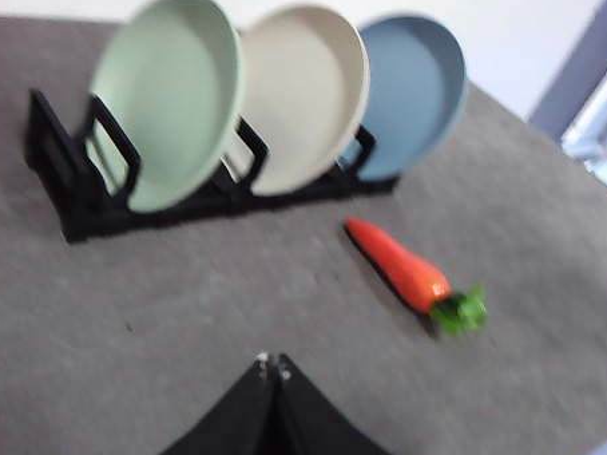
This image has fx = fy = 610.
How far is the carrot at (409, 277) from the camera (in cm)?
59.7
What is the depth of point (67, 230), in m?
0.504
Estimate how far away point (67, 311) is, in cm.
45.5
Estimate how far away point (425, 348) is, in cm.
54.7
